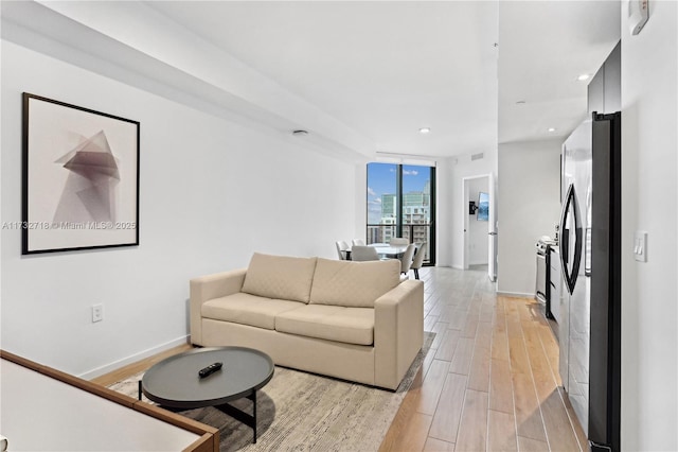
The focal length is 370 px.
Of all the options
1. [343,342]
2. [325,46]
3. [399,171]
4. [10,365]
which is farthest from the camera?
[399,171]

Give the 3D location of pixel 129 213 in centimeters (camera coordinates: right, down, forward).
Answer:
(-172, -10, 304)

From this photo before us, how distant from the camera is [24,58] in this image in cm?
238

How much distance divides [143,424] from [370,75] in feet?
12.4

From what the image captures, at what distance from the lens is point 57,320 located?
2580mm

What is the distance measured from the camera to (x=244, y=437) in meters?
2.06

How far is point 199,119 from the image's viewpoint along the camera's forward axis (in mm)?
3730

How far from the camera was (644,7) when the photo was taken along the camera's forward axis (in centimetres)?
152

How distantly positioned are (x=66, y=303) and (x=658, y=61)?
3597 mm

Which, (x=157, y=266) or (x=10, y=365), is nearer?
(x=10, y=365)

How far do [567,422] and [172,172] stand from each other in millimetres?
3592

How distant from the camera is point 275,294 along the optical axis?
351 centimetres

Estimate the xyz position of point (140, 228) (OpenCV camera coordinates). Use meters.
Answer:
(-1.69, 0.02, 3.15)

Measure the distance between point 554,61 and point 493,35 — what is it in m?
0.53

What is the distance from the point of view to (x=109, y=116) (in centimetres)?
288

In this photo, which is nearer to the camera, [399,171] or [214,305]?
[214,305]

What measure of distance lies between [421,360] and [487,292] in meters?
3.31

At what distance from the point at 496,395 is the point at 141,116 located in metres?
3.53

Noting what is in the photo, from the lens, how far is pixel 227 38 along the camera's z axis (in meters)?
3.17

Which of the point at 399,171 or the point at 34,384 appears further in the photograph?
the point at 399,171

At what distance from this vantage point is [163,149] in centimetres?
336

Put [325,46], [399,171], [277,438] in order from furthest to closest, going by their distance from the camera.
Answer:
[399,171]
[325,46]
[277,438]

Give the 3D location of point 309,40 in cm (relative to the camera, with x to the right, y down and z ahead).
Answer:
(-25, -160, 319)
